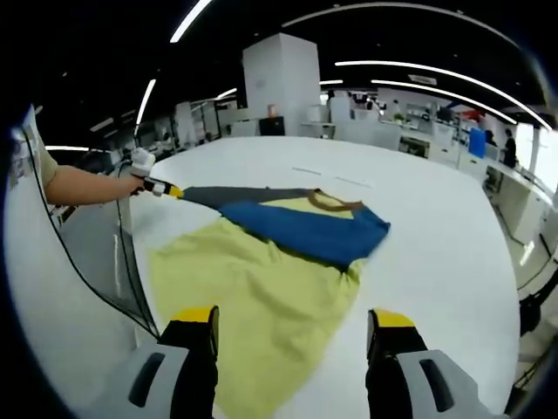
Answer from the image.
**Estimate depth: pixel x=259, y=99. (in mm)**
2769 mm

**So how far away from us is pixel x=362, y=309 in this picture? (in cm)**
19.4 cm

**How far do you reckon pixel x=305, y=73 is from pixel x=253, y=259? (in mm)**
3500 mm

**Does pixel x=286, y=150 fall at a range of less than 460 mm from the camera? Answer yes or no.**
no

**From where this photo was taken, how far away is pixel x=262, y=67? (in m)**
2.358 m

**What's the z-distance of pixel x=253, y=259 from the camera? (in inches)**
11.1 in

